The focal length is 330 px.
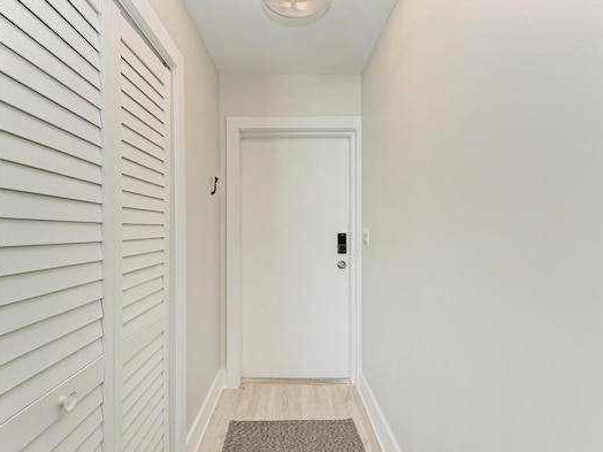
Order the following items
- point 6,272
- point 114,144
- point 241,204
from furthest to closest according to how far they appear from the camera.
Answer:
point 241,204 → point 114,144 → point 6,272

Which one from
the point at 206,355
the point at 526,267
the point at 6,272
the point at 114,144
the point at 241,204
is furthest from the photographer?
the point at 241,204

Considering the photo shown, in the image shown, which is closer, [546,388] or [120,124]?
[546,388]

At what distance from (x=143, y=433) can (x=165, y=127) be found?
117 centimetres

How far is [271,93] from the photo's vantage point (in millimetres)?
2332

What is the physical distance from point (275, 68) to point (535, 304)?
2.06 metres

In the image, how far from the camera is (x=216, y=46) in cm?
196

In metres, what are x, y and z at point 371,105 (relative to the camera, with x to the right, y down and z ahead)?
(0.43, -0.75, 2.08)

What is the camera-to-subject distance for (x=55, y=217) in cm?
73

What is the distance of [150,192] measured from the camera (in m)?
1.22

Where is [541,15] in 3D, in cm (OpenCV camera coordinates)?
(48, -42, 69)

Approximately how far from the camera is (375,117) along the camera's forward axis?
198 cm

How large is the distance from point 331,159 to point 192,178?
1115mm

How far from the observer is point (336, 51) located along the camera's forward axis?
2.03 m

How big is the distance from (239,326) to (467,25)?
210 cm

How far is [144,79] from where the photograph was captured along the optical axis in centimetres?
118

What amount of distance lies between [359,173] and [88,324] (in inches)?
73.8

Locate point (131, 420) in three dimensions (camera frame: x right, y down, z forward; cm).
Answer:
(-57, 65, 108)

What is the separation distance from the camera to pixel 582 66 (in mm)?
599

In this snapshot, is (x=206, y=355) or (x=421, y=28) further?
(x=206, y=355)

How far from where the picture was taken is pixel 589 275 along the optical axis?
23.4 inches

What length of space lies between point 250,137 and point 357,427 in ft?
6.55
